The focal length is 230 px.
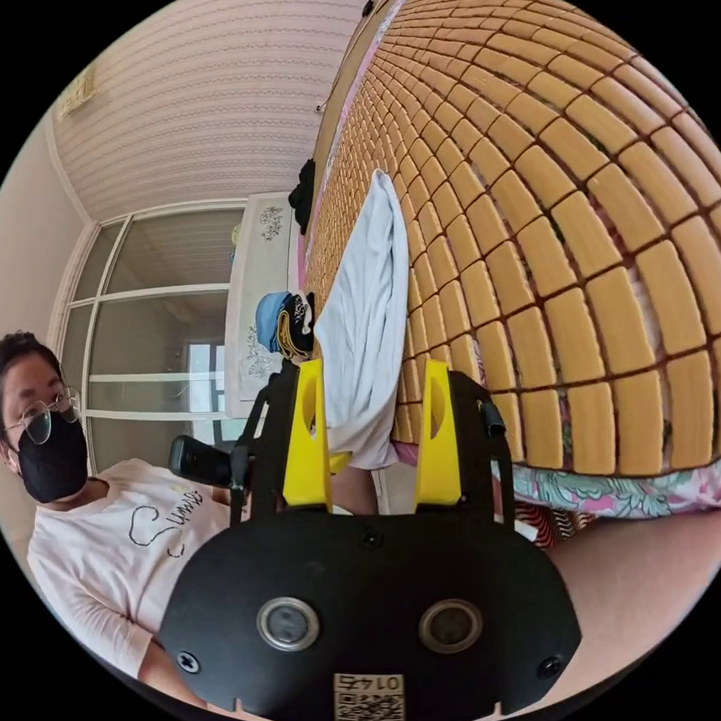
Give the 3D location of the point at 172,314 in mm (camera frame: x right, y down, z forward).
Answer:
(-1244, -299, 1196)

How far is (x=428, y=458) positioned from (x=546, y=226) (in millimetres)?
115

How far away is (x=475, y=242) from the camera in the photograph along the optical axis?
4.66 inches

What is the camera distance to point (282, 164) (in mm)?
1186

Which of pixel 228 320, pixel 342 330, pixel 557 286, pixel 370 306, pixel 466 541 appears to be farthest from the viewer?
pixel 228 320

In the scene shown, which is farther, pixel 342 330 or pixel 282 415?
pixel 342 330

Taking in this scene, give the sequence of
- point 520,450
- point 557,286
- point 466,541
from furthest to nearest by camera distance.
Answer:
point 520,450 → point 557,286 → point 466,541

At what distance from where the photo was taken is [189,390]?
114.6 cm

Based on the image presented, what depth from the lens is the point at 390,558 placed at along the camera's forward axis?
1.55 inches

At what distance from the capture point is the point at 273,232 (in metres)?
1.352

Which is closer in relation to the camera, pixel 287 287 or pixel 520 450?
pixel 520 450

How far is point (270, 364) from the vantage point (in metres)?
1.229

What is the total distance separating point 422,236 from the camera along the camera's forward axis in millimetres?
168

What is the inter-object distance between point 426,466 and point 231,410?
1.356m

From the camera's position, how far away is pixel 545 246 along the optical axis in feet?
0.249

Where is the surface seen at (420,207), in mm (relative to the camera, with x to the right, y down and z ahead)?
(50, -131, 165)

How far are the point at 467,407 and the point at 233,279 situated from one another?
154.9 cm

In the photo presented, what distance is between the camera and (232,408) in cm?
116.4

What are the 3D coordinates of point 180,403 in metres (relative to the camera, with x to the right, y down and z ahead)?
(-1.090, 0.257, 1.113)

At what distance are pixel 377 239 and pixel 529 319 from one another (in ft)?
0.533

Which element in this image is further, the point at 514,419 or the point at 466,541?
the point at 514,419

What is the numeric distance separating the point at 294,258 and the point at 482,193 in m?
1.459

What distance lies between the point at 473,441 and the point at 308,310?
30.49 inches
